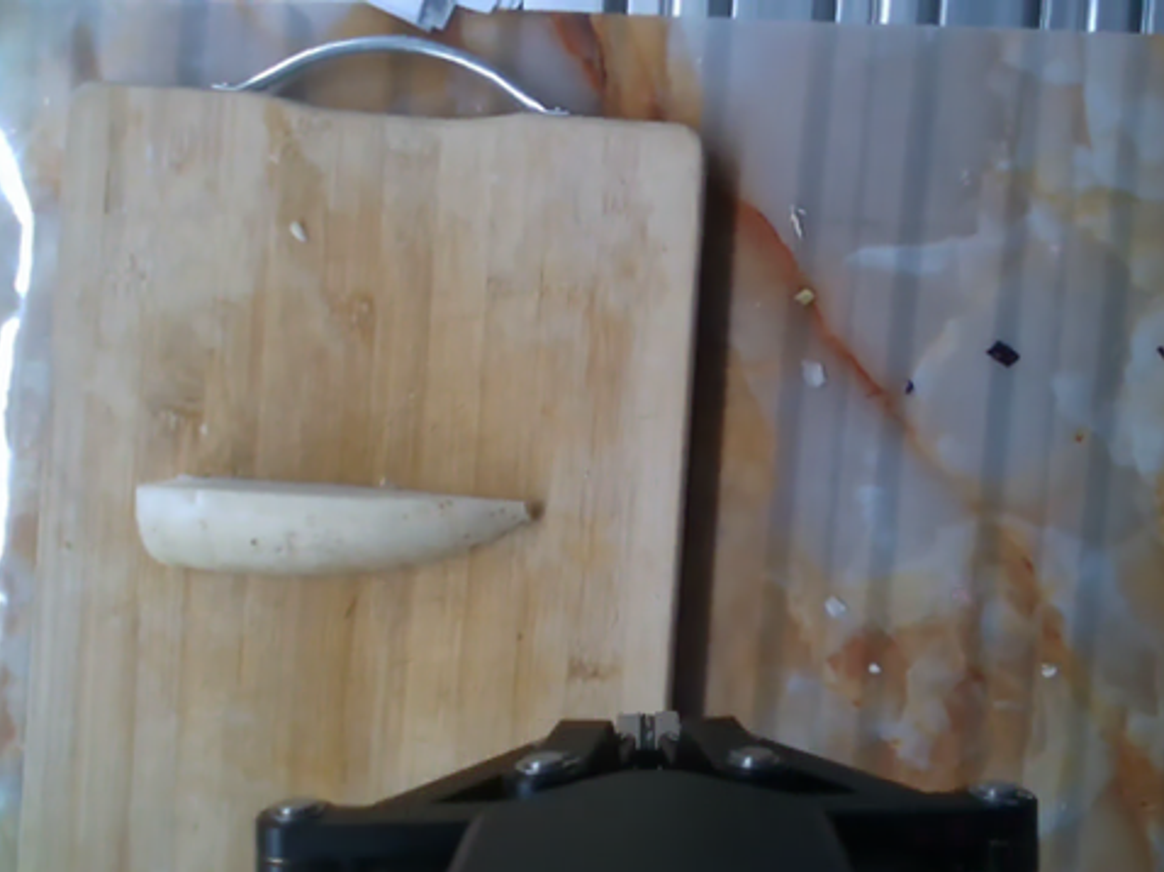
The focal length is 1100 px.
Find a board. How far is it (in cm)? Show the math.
Location: (373, 303)
Edge pixels: (44, 478), (678, 516)
Apparent span = sqrt((678 - 44)**2 + (516 - 478)**2) = 635 px
True span ~ 23.6 cm
Depth = focal length * true span / apparent span = 1100 * 23.6 / 635 = 40.9 cm
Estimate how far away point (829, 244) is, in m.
0.428
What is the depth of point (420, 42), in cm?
42.1
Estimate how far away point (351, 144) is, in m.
0.408
